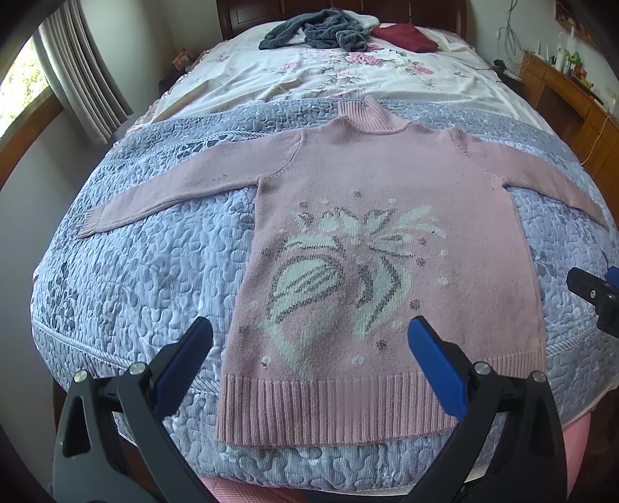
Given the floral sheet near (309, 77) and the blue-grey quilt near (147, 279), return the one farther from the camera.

floral sheet

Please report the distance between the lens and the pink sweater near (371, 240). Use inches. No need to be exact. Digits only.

12

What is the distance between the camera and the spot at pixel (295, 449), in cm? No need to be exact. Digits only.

19

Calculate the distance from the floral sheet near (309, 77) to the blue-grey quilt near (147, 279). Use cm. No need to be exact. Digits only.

76

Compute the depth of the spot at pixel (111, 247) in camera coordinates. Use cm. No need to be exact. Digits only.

33

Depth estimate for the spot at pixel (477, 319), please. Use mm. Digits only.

232

